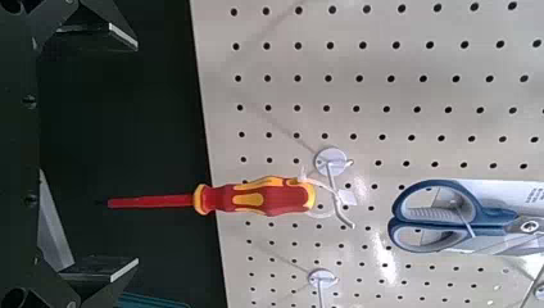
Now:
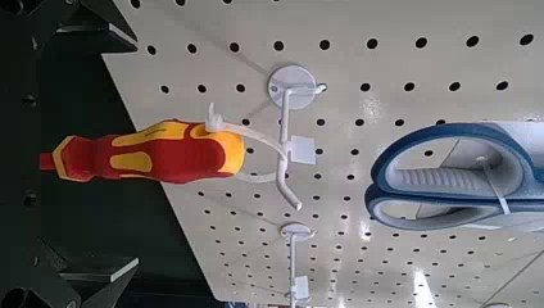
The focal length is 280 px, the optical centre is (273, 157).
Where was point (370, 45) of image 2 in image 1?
[380, 138]
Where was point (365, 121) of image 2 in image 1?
[378, 185]
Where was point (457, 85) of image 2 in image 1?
[436, 163]
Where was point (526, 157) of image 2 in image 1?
[475, 199]
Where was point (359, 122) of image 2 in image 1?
[374, 186]
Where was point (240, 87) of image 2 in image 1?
[296, 160]
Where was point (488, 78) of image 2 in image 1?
[453, 160]
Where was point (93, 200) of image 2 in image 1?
[148, 248]
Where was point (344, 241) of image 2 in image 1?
[361, 289]
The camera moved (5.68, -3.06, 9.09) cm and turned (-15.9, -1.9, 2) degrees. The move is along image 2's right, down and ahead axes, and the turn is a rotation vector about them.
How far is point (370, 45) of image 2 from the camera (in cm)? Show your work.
In image 1: (380, 138)
Lens distortion: small
With the camera's turn undone = (380, 138) rotated by (15.9, 1.9, -2) degrees = (396, 51)
Shift in x = 396 − 370 = 26 px
Pixels from centre = 396 − 273 = 123 px
Depth = (focal length × move right − pixels from centre × move ahead) / shift = (280 × 5.68 − 123 × 9.09) / 26 = (1590.4 − 1118.07) / 26 = 472.33 / 26 = 18.2 cm
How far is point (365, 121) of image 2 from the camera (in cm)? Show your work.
In image 1: (378, 185)
Lens distortion: small
With the camera's turn undone = (378, 185) rotated by (15.9, 1.9, -2) degrees = (390, 103)
Shift in x = 390 − 365 = 25 px
Pixels from centre = 390 − 273 = 117 px
Depth = (focal length × move right − pixels from centre × move ahead) / shift = (280 × 5.68 − 117 × 9.09) / 25 = (1590.4 − 1063.53) / 25 = 526.87 / 25 = 21.1 cm
